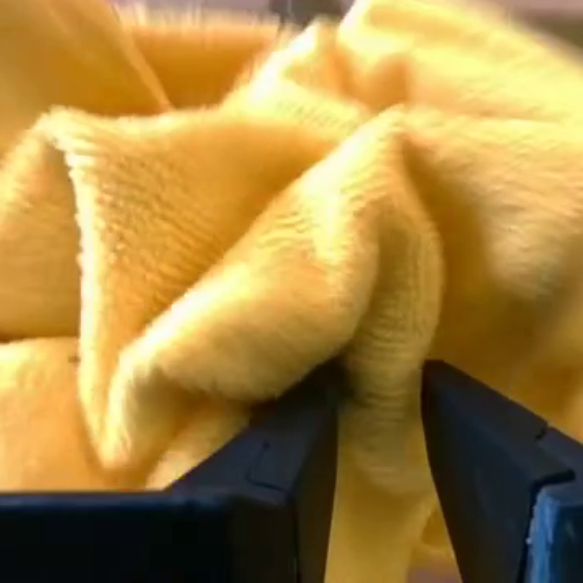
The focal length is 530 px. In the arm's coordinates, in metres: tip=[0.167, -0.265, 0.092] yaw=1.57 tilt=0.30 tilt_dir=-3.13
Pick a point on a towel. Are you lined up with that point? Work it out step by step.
Towel: at (156, 204)
Where the gripper would land: (387, 382)
Offset right in the picture: about -0.042 m
Offset up in the picture: about 0.034 m
Picture right, in the arm's axes = (cos(yaw), sin(yaw)) = (cos(1.57), sin(1.57)) = (0.001, 1.000)
Picture up, in the arm's axes = (-sin(yaw), cos(yaw)) = (-1.000, 0.001)
Move = offset right * picture right + offset up * picture up = -0.042 * (0.001, 1.000) + 0.034 * (-1.000, 0.001) = (-0.034, -0.042) m
New position = tip + move = (0.167, -0.265) + (-0.034, -0.042) = (0.133, -0.307) m
Distance to move = sqrt((-0.034)^2 + (-0.042)^2) = 0.054 m
Lined up (within 0.02 m)? 0.054 >= 0.02, so no
